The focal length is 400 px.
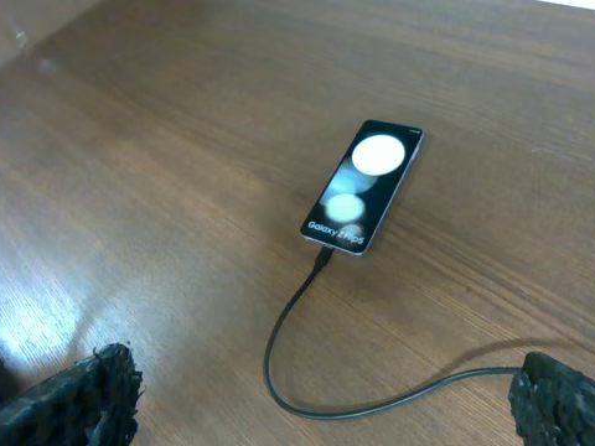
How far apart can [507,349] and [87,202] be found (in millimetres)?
491

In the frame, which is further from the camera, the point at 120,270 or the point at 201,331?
the point at 120,270

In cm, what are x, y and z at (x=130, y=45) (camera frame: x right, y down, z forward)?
(-29.2, -31.4, 73.0)

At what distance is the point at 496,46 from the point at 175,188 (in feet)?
1.421

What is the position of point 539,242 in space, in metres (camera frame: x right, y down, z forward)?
(0.209, 0.017, 0.330)

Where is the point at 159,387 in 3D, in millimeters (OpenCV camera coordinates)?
(-118, 141, 356)

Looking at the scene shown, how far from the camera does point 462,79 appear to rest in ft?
1.526

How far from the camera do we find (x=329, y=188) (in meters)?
0.419

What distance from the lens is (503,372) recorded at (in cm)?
28.4

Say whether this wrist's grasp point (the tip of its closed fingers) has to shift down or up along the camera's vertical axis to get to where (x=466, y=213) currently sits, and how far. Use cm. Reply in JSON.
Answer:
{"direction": "up", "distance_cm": 4.3}

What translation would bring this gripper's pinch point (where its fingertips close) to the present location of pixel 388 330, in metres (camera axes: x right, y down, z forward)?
(0.068, 0.054, 0.232)

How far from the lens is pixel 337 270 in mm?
370

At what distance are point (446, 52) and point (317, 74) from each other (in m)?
0.171

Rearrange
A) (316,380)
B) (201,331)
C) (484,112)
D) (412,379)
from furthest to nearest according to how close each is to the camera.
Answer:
1. (484,112)
2. (201,331)
3. (316,380)
4. (412,379)

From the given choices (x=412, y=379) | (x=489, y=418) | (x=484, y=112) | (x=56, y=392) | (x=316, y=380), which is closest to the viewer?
(x=56, y=392)

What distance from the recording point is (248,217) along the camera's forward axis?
1.423ft

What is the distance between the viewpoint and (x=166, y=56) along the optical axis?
67.6 centimetres

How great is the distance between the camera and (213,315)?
37.9cm

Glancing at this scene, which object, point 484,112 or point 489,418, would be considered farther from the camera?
point 484,112

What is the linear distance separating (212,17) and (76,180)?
0.372m

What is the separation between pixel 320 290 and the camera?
36.3cm

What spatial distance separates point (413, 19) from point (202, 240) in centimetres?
42.8

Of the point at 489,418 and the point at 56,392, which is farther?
the point at 489,418

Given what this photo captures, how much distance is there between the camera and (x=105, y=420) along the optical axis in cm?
8.7

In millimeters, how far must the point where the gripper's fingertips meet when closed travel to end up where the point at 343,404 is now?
236

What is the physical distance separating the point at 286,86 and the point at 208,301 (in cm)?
31.2

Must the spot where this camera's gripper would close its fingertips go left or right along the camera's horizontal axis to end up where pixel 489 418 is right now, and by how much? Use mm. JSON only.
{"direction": "right", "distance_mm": 127}
